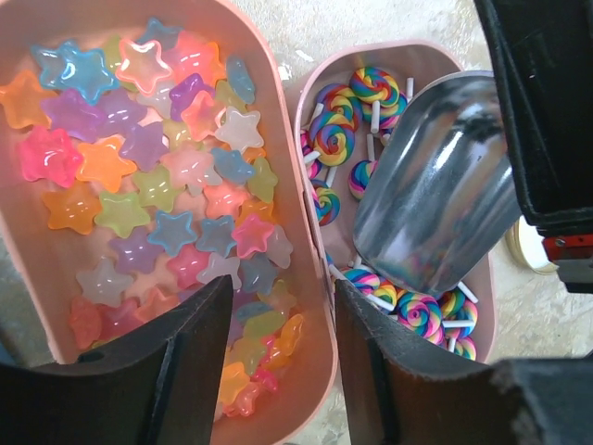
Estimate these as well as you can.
The metal scoop near (435, 213) has a depth from the camera of 14.8 centimetres.
Relative to the camera, pixel (158, 31) sits at a depth of 14.2 centimetres.
The distance from the camera to pixel (560, 133) is 9.7 centimetres.
The camera depth at pixel (28, 77) is 12.8 centimetres.
Going straight from pixel (37, 421) to the metal scoop near (435, 213) covers 13.9 centimetres.
The depth of pixel (221, 403) is 17.0 centimetres.
Of pixel (37, 421) and pixel (199, 340), the one nearer the lens is pixel (37, 421).
The direct distance between pixel (158, 31) and pixel (199, 340) works out to 12.0 centimetres.
